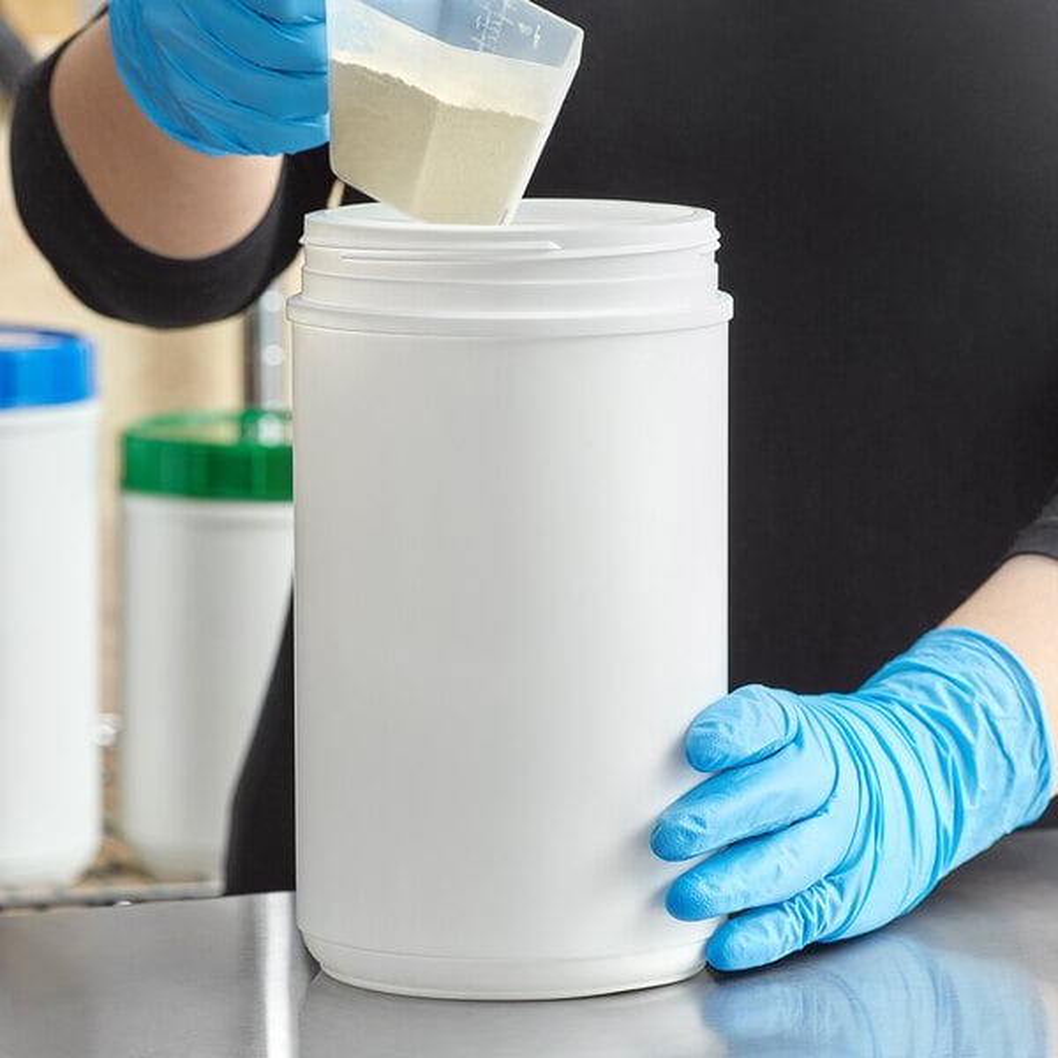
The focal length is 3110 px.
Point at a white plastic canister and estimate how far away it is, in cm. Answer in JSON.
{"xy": [501, 589], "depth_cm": 79.1}
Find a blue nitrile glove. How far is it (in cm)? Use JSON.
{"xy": [852, 797], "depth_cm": 85.1}
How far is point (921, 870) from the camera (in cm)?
87.1
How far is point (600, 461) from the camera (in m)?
0.79
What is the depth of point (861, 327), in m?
1.06
